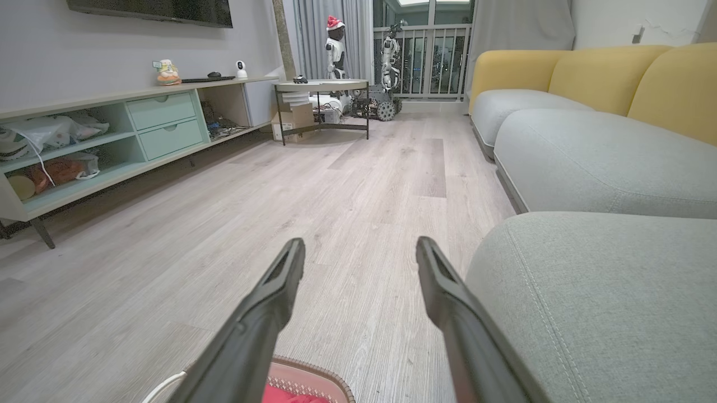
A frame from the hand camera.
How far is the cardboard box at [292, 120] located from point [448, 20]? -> Somewhere around 2.59 meters.
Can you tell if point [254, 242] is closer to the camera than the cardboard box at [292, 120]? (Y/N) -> Y.
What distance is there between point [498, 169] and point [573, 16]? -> Estimated: 2.49 meters.
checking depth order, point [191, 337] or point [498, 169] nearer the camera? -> Looks like point [191, 337].
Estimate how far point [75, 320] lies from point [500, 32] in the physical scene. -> They're about 3.98 meters apart.
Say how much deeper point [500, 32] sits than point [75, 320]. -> Estimated 2.31 meters.
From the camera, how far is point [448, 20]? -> It's roughly 3.50 meters from the lens.
